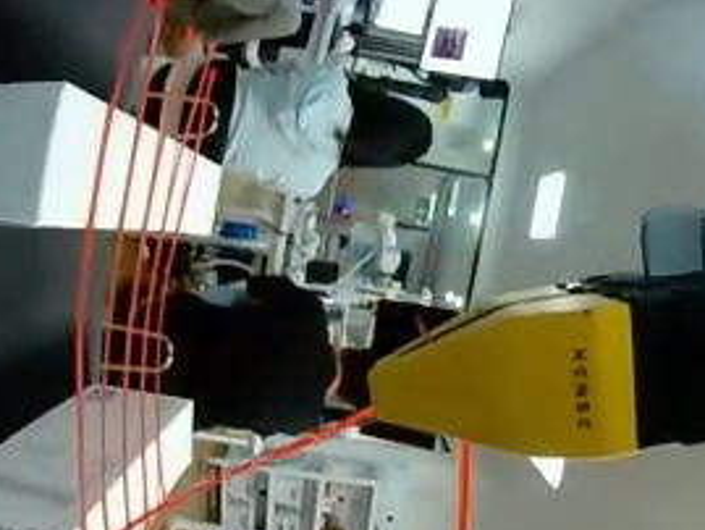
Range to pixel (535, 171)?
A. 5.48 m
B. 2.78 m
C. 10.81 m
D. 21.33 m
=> A.
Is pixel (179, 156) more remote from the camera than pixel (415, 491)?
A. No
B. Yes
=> A.
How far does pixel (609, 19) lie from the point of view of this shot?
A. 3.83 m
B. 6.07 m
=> A.
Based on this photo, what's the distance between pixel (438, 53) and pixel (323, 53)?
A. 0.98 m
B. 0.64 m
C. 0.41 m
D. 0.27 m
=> B.
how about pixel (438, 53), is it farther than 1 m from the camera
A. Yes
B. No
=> A.
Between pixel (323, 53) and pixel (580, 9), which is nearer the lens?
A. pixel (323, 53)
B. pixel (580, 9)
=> A.
